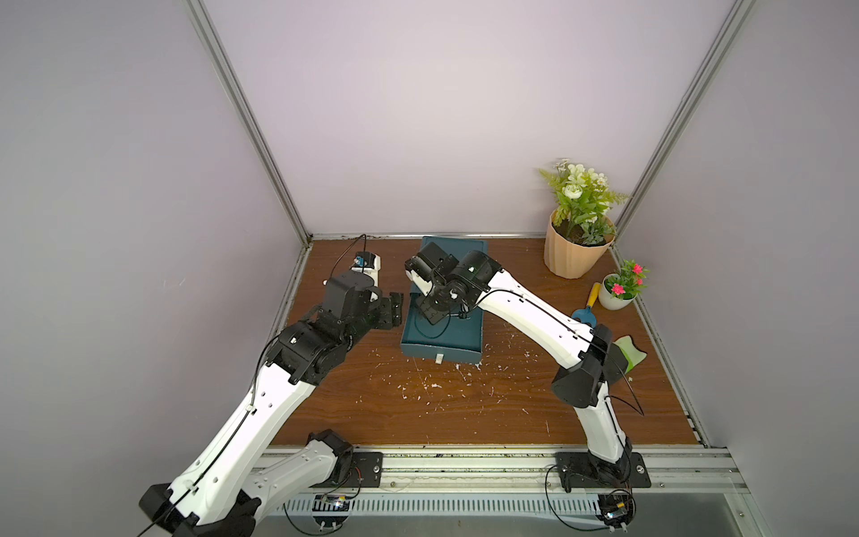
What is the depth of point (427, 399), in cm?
85.6
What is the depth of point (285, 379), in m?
0.426
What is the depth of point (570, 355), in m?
0.486
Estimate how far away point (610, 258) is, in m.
1.188
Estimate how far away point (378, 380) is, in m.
0.890
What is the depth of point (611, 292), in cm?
94.0
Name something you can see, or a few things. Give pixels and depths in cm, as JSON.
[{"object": "green plant white flowers", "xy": [584, 196], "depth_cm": 91.4}, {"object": "small white pot pink flowers", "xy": [615, 293], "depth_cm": 93.2}, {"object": "beige ribbed flower pot", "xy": [565, 259], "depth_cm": 102.0}]
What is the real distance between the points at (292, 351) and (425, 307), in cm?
29.7
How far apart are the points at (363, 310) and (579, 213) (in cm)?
75.1
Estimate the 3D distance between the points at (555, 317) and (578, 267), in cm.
59.4
